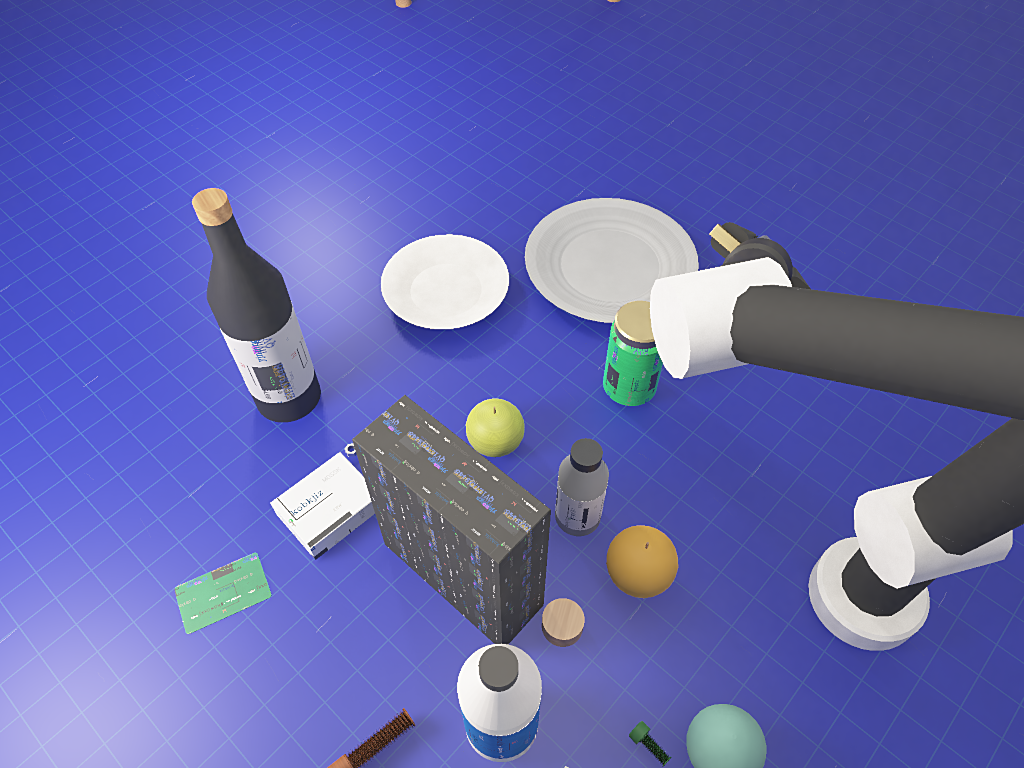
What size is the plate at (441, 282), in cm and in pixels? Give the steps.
Real span ≈ 16.2 cm
Opposite edges: (381, 282), (508, 282)
Apparent span = 508 - 381 = 127 px
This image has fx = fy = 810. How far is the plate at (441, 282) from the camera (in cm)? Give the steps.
Depth = focal length × real span / apparent span = 810 × 16.2 / 127 = 103.3 cm
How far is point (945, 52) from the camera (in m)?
1.356
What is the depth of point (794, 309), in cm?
56.5
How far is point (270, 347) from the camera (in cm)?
82.2
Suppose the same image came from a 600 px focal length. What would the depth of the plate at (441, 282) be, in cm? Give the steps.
Depth = focal length × real span / apparent span = 600 × 16.2 / 127 = 76.5 cm
